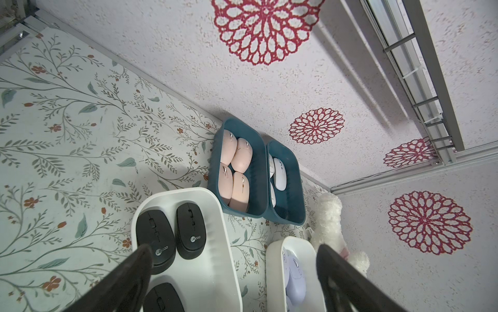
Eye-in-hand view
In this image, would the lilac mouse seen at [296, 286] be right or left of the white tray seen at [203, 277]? right
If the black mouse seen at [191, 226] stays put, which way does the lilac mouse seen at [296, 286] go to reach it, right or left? left
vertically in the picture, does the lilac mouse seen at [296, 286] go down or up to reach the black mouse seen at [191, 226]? up
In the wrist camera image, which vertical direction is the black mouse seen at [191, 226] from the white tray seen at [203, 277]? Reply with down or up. up
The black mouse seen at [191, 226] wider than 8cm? no
